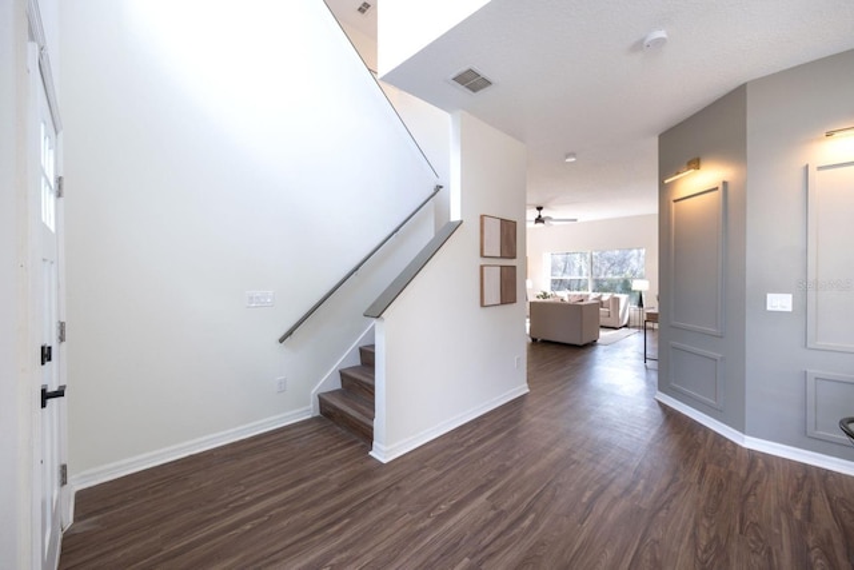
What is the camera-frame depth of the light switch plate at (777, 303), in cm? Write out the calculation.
Edges: (765, 302), (792, 302)
Real size across the line of sight ≈ 19.5 cm
Size in pixels = 792 - 765 = 27 px
Focal length ≈ 340 px
Depth = focal length · real size / size in pixels = 340 · 19.5 / 27 = 245.6 cm
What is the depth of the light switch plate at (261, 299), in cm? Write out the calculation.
Edges: (246, 299), (274, 298)
Real size across the line of sight ≈ 23.6 cm
Size in pixels = √((274 - 246)² + (299 - 298)²) = 28 px
Depth = focal length · real size / size in pixels = 340 · 23.6 / 28 = 286.6 cm
